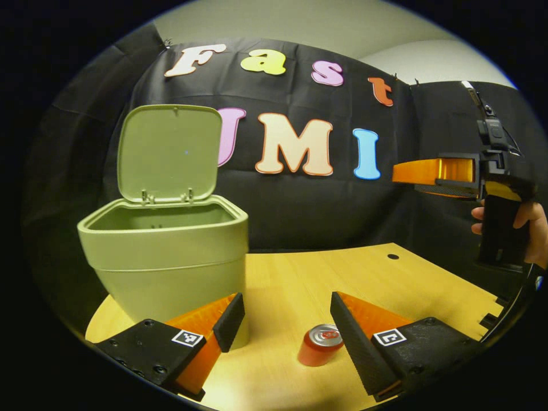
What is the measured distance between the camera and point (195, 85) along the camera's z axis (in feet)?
1.907

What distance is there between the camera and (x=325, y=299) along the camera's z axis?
1.239 ft

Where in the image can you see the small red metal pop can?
(320, 344)

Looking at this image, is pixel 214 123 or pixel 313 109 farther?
pixel 313 109

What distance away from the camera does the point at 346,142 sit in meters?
0.735

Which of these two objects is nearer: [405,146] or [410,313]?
[410,313]

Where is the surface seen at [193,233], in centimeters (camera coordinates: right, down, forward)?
(-7.9, 3.0, 16.1)

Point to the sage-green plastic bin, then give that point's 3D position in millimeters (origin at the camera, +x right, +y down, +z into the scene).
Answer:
(165,252), at (-108, 51, 151)

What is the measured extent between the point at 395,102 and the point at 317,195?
851mm

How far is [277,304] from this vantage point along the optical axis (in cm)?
36.5

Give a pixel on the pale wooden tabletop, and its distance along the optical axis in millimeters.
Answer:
(323,279), 469 millimeters

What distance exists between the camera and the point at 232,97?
62.6 centimetres

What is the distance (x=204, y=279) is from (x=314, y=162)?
2.207ft

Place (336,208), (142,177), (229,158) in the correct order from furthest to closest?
1. (336,208)
2. (229,158)
3. (142,177)

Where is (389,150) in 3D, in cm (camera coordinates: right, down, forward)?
(59.5, -32.9, 76.5)

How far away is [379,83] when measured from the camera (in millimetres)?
710

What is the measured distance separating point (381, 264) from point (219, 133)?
2.165ft

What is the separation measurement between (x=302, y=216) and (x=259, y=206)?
18.6 cm

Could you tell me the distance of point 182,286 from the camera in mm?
166

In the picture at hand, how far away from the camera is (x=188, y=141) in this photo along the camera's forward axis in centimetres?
28.1
